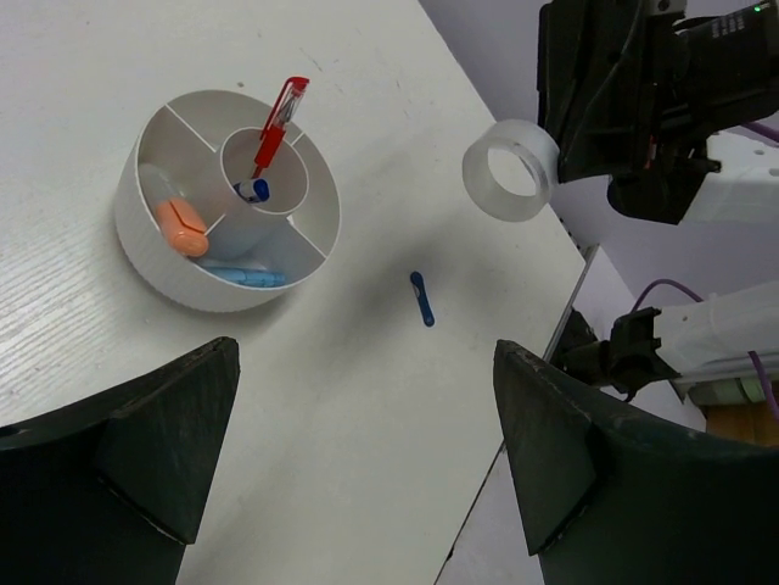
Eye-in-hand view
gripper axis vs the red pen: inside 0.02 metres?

No.

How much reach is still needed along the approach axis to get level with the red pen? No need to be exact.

0.21 metres.

